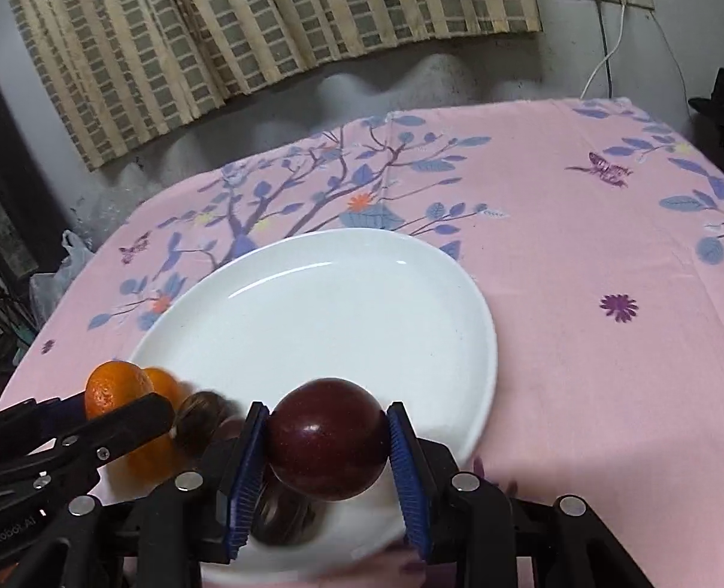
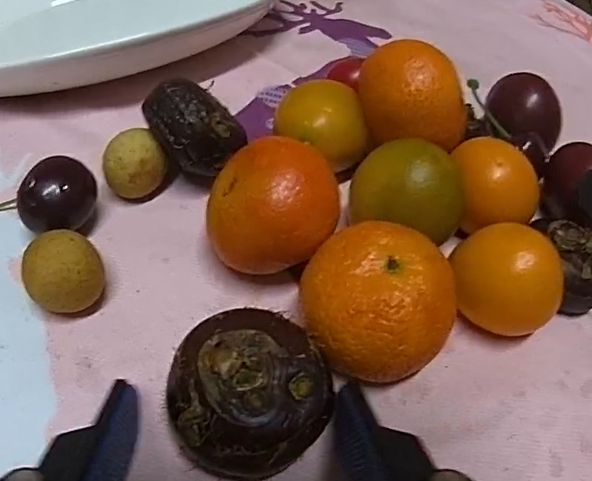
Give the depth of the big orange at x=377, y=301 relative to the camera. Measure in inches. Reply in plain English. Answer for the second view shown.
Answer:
About 4.5 in from the camera.
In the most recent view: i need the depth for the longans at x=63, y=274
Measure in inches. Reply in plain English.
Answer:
Its depth is about 4.8 in.
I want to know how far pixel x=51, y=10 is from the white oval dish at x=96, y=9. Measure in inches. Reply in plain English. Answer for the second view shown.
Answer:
Close to 1.4 in.
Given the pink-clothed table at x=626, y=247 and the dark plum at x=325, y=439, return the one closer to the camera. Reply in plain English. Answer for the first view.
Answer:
The dark plum is nearer the lens.
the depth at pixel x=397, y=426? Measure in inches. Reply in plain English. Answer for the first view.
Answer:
4.2 in, roughly.
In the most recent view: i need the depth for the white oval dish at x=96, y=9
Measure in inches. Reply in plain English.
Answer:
I'd say 10.7 in.
